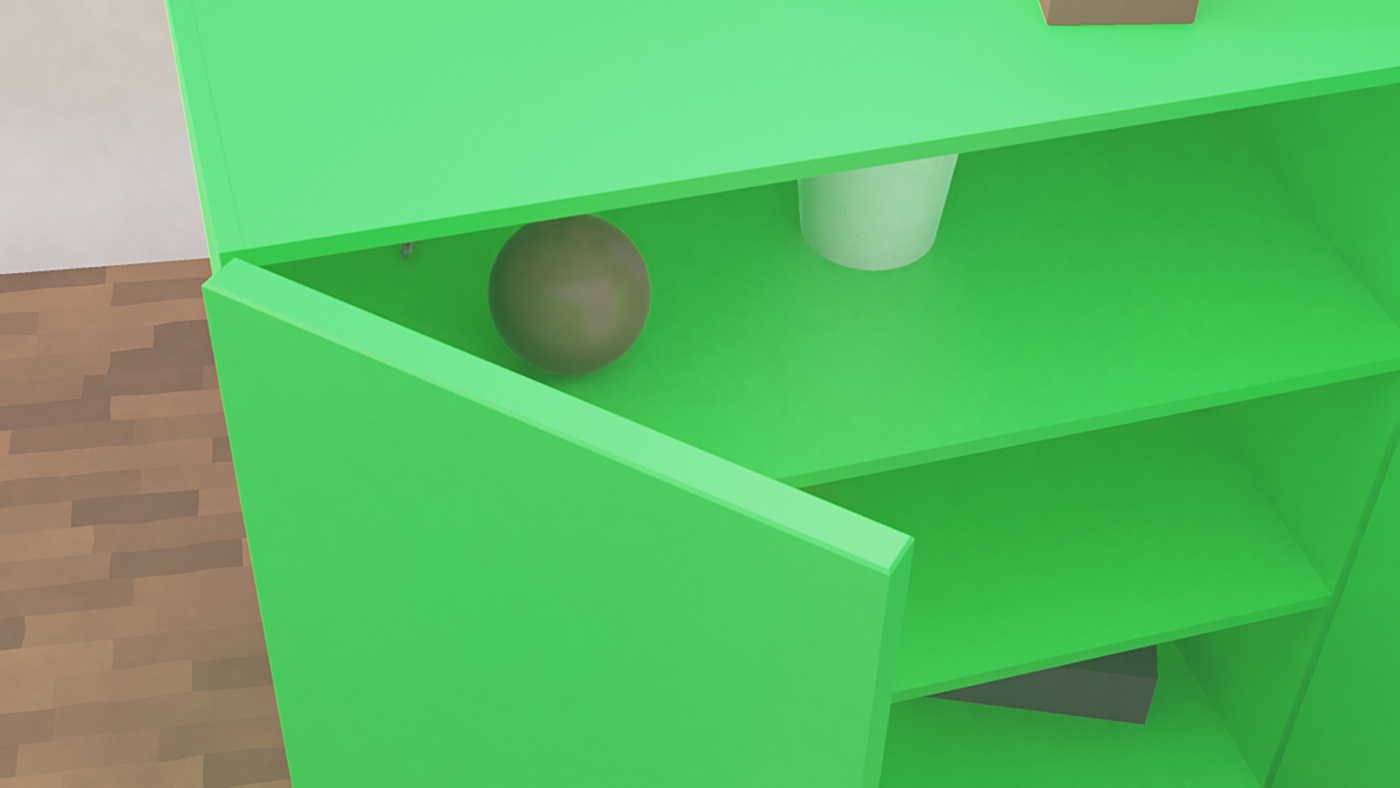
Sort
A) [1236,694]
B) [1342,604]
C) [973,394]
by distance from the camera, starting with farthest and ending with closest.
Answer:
[1236,694], [1342,604], [973,394]

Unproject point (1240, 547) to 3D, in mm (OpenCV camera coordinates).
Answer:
(224, 64, 852)

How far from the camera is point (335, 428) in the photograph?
1.838 feet

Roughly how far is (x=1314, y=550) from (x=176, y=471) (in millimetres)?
567

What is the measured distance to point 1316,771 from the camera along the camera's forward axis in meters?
0.88

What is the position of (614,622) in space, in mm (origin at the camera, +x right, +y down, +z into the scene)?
(-23, 61, 550)

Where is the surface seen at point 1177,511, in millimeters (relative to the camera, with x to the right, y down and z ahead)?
(201, 50, 866)

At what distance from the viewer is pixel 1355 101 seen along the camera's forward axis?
0.75 metres

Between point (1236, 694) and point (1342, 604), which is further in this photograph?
point (1236, 694)

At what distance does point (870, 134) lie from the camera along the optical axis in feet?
1.99

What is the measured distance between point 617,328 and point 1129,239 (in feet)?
0.71

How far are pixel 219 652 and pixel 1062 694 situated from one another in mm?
396

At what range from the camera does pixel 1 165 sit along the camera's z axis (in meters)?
1.24

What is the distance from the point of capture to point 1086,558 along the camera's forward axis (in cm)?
84.5

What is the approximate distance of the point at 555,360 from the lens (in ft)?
2.28

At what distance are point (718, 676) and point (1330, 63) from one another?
0.921 ft

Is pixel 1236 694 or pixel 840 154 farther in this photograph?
pixel 1236 694

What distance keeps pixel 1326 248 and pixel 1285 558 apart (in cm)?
13.8

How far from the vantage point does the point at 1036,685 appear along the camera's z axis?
37.04 inches

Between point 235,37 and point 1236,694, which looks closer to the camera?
point 235,37

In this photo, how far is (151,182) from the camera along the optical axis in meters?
1.26

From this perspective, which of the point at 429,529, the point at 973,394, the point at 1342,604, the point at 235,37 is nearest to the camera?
the point at 429,529

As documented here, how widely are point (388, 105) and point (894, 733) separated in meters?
0.45
